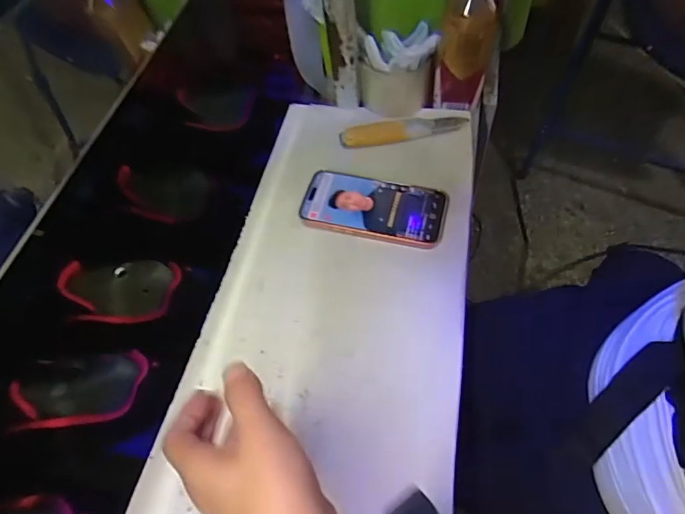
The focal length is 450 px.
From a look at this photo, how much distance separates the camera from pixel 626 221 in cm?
152.6

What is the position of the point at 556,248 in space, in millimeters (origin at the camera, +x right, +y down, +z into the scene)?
(706, -28, 1485)

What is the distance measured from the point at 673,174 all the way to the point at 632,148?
0.164 meters

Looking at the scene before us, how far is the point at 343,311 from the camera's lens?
1.588 ft

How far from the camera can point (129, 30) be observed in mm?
658

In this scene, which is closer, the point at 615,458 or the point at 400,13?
the point at 615,458

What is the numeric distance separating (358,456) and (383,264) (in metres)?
0.201

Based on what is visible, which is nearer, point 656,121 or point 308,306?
point 308,306

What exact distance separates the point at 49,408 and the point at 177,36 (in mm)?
519

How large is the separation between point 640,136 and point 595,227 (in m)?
0.437

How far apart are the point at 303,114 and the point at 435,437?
465 mm

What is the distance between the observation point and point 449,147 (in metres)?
0.637

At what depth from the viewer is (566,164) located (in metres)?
1.714

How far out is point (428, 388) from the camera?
0.441 meters

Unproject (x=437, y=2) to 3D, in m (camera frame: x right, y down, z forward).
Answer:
(0.137, -0.367, 0.649)

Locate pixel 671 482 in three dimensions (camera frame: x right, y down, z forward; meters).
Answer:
(0.254, 0.174, 0.347)

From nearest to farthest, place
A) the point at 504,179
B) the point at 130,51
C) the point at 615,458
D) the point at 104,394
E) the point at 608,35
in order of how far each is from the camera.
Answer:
the point at 615,458
the point at 104,394
the point at 130,51
the point at 504,179
the point at 608,35

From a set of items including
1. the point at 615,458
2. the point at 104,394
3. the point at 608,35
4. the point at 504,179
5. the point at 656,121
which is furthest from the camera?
the point at 608,35

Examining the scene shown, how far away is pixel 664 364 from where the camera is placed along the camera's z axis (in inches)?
14.21

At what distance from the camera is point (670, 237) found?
1.471m

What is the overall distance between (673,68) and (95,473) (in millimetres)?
1616

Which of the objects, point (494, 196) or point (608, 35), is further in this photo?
point (608, 35)

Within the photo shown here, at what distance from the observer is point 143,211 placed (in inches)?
22.34
